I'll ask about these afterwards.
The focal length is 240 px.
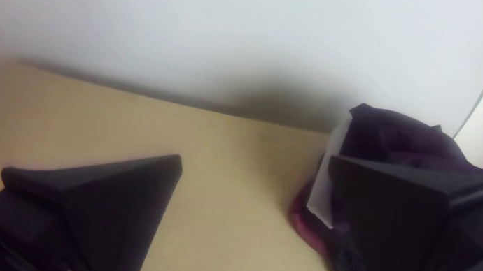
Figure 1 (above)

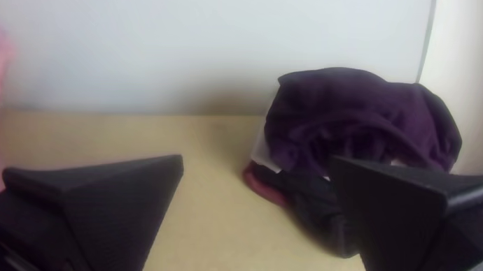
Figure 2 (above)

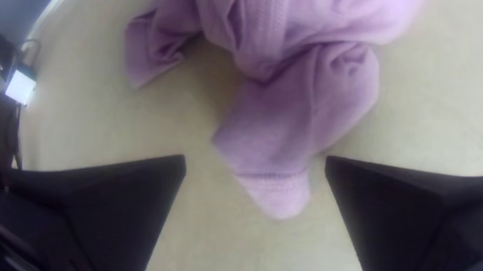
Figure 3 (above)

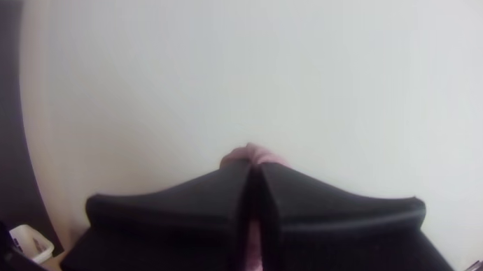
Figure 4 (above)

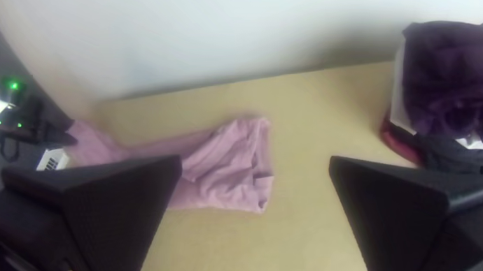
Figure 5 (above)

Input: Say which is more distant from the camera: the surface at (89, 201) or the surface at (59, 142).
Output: the surface at (59, 142)
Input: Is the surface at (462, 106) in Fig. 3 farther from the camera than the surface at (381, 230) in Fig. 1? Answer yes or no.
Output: yes
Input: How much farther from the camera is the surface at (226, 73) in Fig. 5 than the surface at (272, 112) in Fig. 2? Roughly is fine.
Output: 42 centimetres
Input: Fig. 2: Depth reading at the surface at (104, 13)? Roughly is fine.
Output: 49 centimetres
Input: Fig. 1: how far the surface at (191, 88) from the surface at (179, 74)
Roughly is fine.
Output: 5 centimetres
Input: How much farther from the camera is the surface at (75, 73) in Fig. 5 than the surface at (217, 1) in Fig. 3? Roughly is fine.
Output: 83 centimetres
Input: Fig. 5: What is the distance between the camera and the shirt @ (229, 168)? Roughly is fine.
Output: 43 centimetres
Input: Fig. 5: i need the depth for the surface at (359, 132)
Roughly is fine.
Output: 38 centimetres
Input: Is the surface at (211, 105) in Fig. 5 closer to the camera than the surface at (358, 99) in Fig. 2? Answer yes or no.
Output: no
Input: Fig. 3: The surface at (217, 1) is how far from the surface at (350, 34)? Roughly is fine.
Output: 7 centimetres
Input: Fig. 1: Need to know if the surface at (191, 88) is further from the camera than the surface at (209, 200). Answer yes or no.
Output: yes
